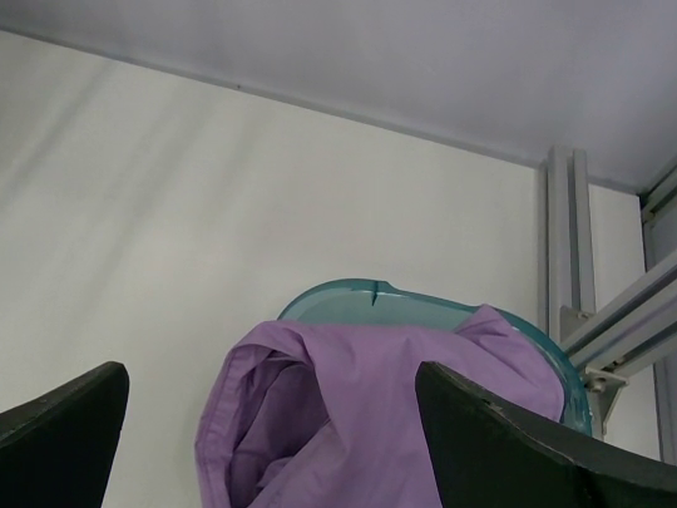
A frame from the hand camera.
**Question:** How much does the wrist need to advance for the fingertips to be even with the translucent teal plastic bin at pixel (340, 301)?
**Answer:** 7.4 inches

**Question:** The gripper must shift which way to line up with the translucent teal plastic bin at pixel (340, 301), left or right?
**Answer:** right

